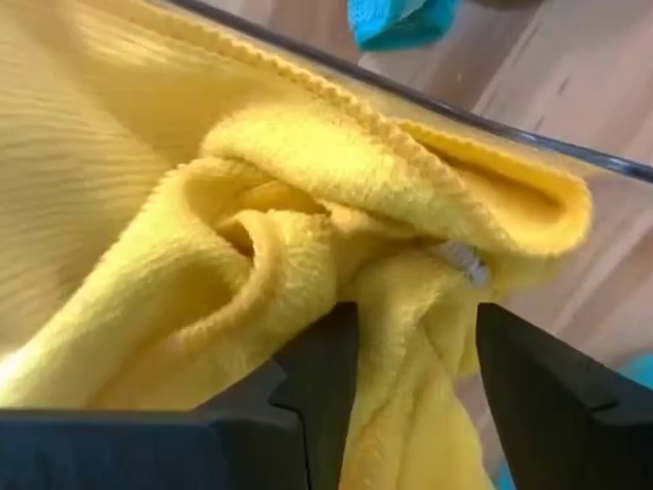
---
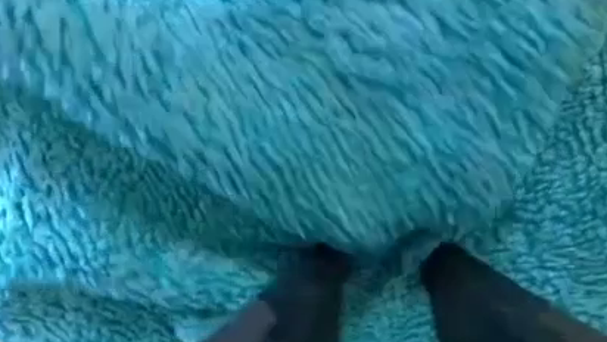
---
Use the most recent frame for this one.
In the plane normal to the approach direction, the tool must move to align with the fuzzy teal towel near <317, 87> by 1.7 centimeters left and 4.0 centimeters up.
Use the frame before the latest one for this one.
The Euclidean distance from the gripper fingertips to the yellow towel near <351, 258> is 2.4 centimeters.
